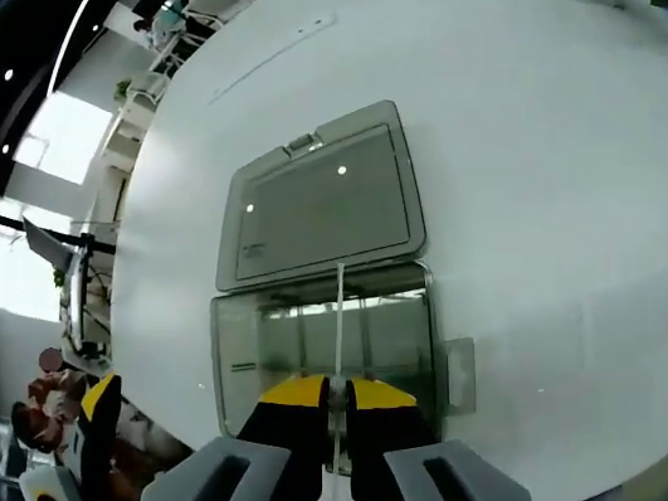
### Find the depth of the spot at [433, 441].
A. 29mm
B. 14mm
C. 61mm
C

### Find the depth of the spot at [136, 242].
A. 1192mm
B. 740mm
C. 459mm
C

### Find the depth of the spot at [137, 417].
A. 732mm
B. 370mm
A

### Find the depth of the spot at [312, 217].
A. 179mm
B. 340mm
A

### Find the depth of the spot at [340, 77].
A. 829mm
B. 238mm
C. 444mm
B

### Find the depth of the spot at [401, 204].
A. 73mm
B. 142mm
B

